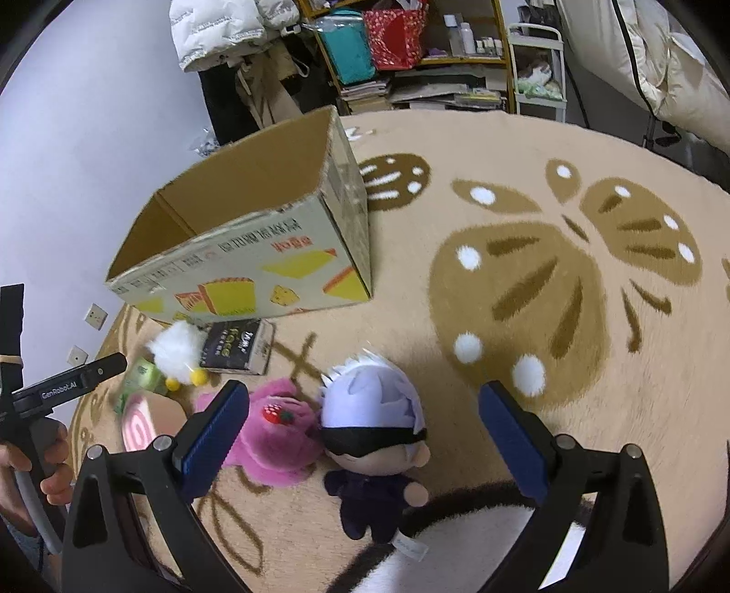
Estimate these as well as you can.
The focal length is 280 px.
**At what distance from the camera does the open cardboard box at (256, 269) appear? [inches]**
Looks like 7.2in.

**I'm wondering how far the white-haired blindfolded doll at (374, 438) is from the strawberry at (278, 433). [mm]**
I'd say 56mm.

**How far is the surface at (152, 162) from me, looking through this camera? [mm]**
Around 836mm.

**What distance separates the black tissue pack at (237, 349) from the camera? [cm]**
The black tissue pack at (237, 349) sits about 21.0cm away.

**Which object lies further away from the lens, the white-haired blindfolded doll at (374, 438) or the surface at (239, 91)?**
The surface at (239, 91) sits farther back.

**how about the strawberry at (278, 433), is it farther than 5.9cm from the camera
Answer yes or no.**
yes

